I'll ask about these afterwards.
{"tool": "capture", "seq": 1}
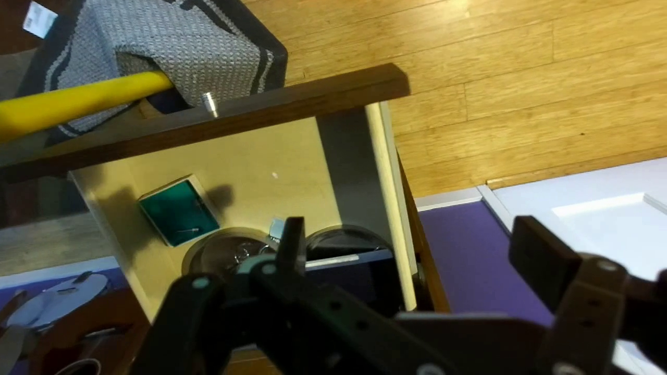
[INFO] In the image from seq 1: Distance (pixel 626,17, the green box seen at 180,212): 145.6 cm
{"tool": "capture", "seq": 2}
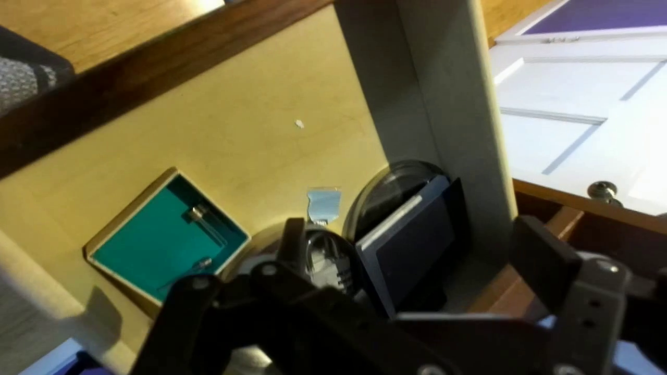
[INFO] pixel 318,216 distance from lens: 31.7 cm
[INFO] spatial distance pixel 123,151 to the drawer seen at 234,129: 6.9 cm
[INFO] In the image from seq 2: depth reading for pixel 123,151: 23.0 cm
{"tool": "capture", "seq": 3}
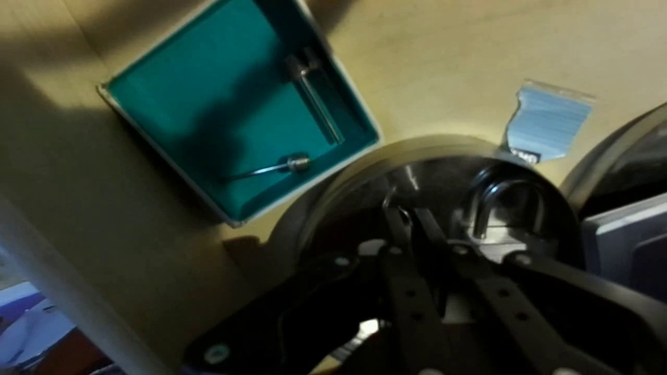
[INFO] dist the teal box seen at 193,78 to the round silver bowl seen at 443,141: 10.0 cm
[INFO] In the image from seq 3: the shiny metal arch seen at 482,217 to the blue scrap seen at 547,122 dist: 4.7 cm
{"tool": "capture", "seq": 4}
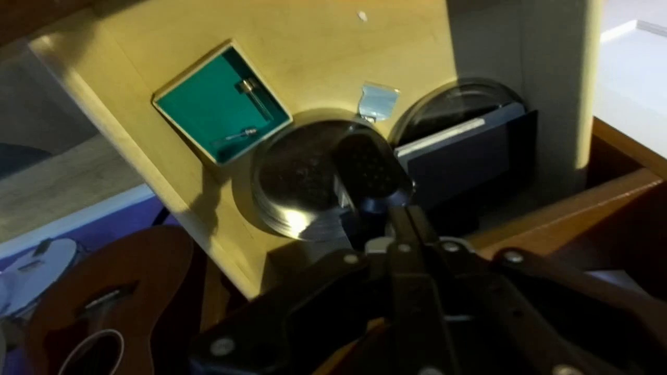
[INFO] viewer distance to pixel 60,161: 138.0 cm
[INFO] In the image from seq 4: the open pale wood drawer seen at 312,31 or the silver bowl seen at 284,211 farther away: The silver bowl
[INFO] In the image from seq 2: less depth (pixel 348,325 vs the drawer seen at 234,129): Pixel 348,325
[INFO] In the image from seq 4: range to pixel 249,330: 9.0 cm
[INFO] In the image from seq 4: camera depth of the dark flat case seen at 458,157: 32.3 cm
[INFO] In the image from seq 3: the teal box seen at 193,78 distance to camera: 13.9 cm
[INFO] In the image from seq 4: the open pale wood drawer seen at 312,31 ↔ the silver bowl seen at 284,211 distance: 16.1 cm
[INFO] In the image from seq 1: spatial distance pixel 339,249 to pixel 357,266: 3.3 cm
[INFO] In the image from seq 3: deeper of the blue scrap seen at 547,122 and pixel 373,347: The blue scrap seen at 547,122
